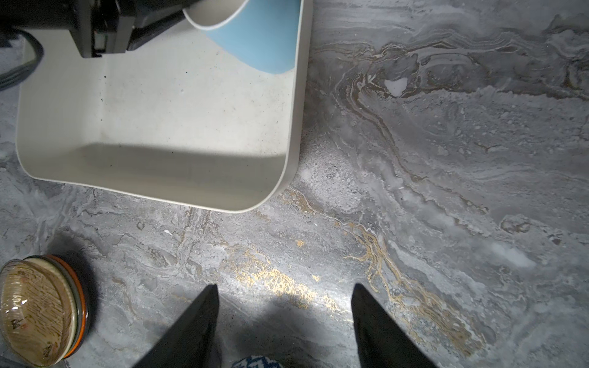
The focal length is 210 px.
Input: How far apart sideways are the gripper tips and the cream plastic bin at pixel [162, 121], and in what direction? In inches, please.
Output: 7 inches left
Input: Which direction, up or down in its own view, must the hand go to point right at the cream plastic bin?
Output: up
